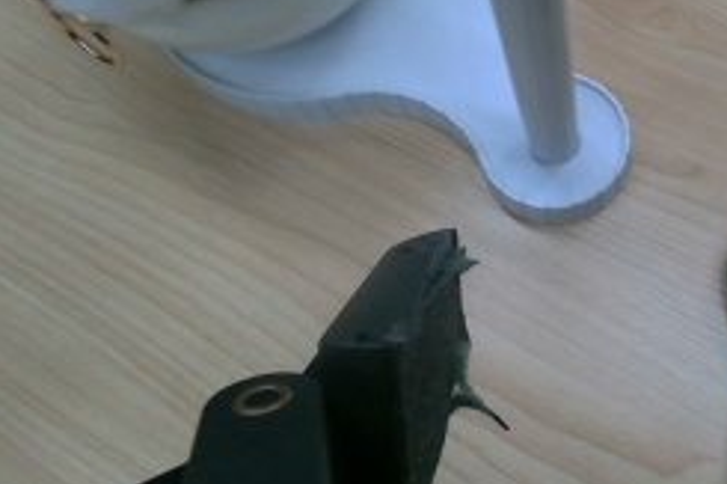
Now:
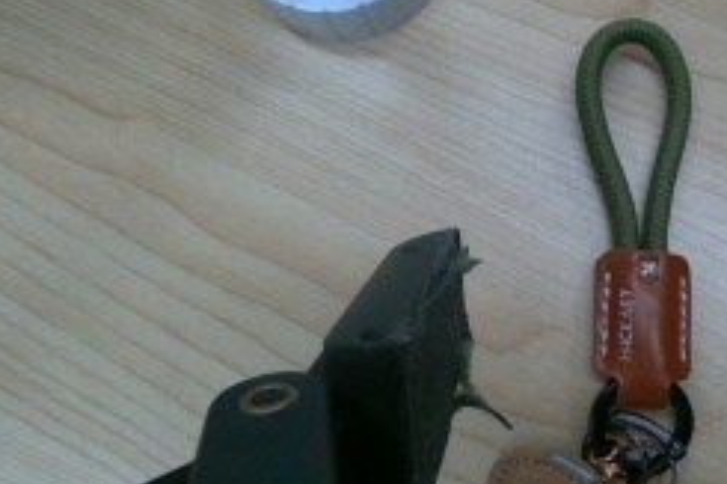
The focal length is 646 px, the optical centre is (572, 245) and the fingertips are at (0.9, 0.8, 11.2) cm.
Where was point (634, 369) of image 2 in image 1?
out of view
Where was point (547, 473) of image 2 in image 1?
out of view
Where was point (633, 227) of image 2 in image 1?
out of view
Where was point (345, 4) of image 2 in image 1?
[561, 202]
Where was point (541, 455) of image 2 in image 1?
out of view
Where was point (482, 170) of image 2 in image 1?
[653, 330]
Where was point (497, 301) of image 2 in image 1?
[662, 433]
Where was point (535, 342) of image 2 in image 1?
[693, 469]
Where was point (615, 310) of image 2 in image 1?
out of view
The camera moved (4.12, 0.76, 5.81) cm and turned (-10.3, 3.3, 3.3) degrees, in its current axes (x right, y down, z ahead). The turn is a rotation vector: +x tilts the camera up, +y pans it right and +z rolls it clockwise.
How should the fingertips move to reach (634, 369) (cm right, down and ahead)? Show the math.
In image 1: out of view, so can't triangulate
Depth by eye ≈ 16.1 cm
Right of the camera = (x − centre x) × depth / focal length = (634 − 572) × 16.1 / 646 = 1.5 cm
Down from the camera = (y − centre y) × depth / focal length = (369 − 245) × 16.1 / 646 = 3.1 cm
From the fingertips = (right, down, depth) − fingertips = (1.5, 3.1, 16.1) − (0.9, 0.8, 11.2) = (0.6, 2.3, 4.9) cm
Is that point where the fingertips would close? no
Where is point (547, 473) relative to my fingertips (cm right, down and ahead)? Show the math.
In image 1: out of view, so can't triangulate
Depth by eye ≈ 16.0 cm
Right of the camera = (x − centre x) × depth / focal length = (547 − 572) × 16.0 / 646 = -0.6 cm
Down from the camera = (y − centre y) × depth / focal length = (473 − 245) × 16.0 / 646 = 5.6 cm
From the fingertips = (right, down, depth) − fingertips = (-0.6, 5.6, 16.0) − (0.9, 0.8, 11.2) = (-1.5, 4.8, 4.8) cm
Is that point where the fingertips would close? no
